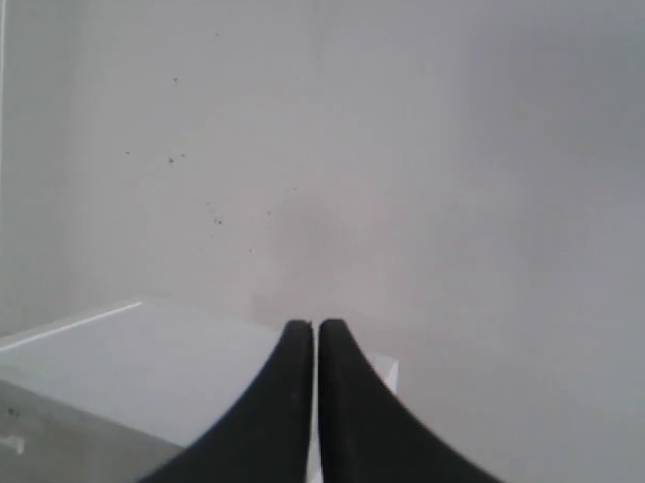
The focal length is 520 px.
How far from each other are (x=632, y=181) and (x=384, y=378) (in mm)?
374

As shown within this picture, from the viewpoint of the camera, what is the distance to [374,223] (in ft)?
2.44

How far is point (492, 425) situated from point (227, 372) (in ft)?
1.33

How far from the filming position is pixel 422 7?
2.221 ft

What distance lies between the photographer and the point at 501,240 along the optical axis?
0.68 m

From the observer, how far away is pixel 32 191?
1029 mm

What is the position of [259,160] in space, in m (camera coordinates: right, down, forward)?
(-0.099, -0.127, 0.808)

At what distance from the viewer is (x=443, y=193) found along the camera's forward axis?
699 millimetres

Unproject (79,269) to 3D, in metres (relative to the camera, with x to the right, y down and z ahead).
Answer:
(-0.463, 0.053, 1.003)

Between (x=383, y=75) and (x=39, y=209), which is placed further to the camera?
(x=39, y=209)

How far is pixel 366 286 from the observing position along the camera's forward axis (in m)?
0.77

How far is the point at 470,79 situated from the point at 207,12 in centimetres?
42.7

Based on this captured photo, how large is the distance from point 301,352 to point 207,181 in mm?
787

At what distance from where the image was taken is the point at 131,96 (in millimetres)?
893

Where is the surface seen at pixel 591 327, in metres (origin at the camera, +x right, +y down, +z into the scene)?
(0.330, 0.105, 0.651)

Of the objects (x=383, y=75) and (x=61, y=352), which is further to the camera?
(x=383, y=75)

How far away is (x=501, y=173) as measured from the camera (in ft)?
2.18

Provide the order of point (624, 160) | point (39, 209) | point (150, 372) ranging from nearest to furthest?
point (150, 372) → point (624, 160) → point (39, 209)

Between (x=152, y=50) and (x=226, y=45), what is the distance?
5.79 inches

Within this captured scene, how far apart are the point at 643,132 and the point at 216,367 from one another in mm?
538

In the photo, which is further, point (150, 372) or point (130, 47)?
point (130, 47)

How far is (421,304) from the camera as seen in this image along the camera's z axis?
736 mm

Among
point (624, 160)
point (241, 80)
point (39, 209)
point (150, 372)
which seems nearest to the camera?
point (150, 372)
